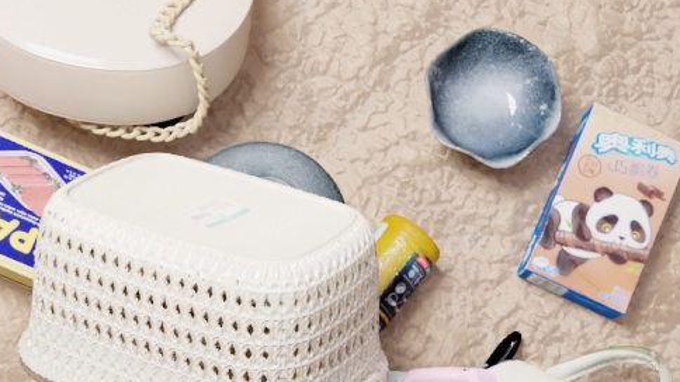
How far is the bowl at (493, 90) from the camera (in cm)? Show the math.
Edges: (493, 29), (493, 168)
Actual size ≈ 11.0 cm
Size in the image = 168 - 29 = 139 px
Focal length ≈ 1290 px
Distance = focal length · actual size / size in the image = 1290 · 11.0 / 139 = 102.1 cm
